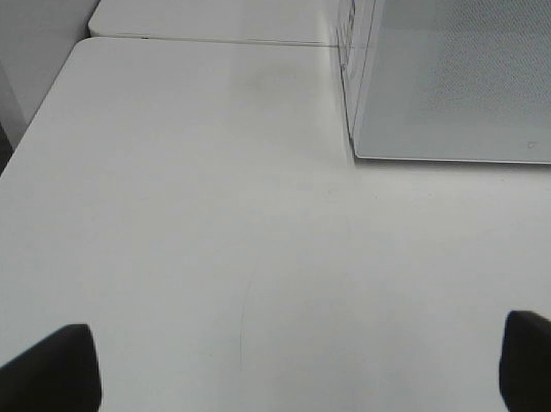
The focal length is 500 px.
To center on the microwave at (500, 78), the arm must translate right.
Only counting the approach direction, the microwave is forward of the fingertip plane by 14.3 in.
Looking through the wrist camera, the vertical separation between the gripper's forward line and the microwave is 1.1 in up.
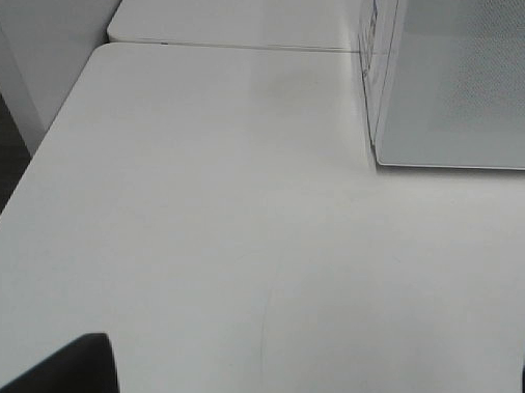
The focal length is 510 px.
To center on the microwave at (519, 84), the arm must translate right.
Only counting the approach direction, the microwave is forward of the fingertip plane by 14.3 in.
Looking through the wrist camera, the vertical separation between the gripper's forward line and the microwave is 1.1 in up.
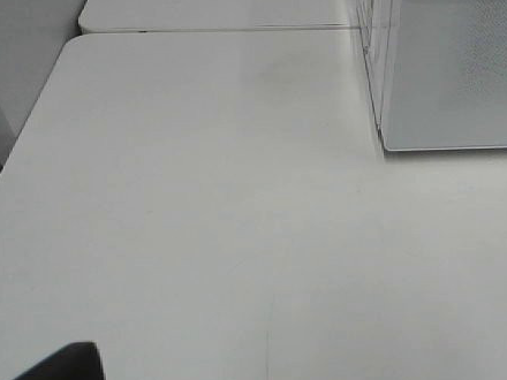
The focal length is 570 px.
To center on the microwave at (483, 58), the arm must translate right.
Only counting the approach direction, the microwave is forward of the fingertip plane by 14.4 in.
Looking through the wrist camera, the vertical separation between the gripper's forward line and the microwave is 1.3 in up.
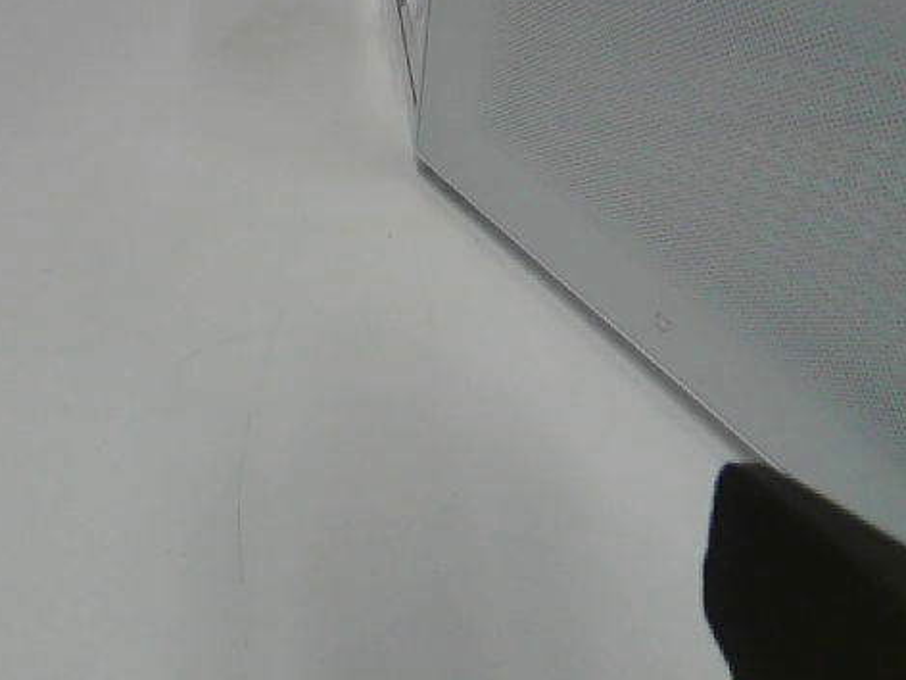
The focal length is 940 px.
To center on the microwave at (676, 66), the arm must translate right.
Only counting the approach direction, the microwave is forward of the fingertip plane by 10.1 in.
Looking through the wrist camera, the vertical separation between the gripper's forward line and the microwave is 1.0 in up.
